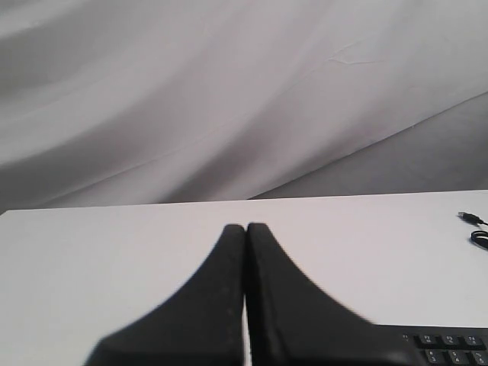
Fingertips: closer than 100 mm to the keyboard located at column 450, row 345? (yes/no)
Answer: no
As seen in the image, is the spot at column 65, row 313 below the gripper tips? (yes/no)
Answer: yes
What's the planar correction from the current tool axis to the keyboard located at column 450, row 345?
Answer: 141 mm to the right, 135 mm down
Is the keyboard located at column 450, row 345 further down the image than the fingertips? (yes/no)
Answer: yes
